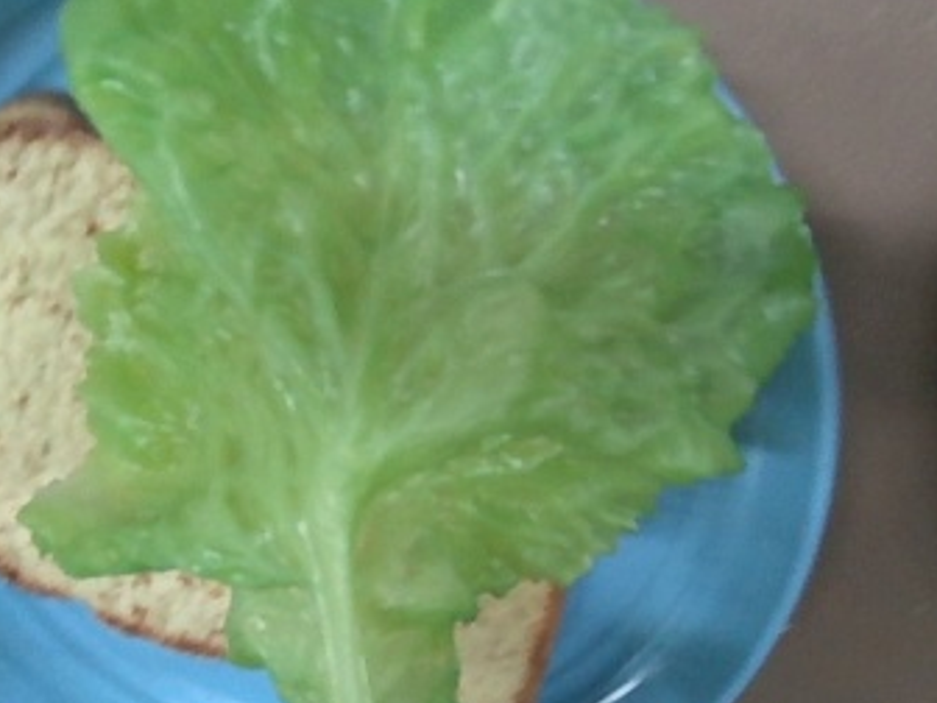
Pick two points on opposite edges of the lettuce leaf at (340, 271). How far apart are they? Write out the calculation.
Actual size ≈ 9.9 cm
Endpoints: (65, 56), (647, 511)
Apparent size = √((647 − 65)² + (511 − 56)²) = 739 px
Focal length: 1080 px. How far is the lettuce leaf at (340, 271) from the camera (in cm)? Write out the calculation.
Distance from the camera = focal length × actual size ÷ apparent size = 1080 × 9.9 ÷ 739 = 14.5 cm
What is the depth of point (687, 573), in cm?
21.7
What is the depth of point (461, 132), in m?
0.14
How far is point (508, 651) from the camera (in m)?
0.22
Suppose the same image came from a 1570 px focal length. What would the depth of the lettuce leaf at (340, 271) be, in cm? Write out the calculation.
Distance from the camera = focal length × actual size ÷ apparent size = 1570 × 9.9 ÷ 739 = 21.0 cm
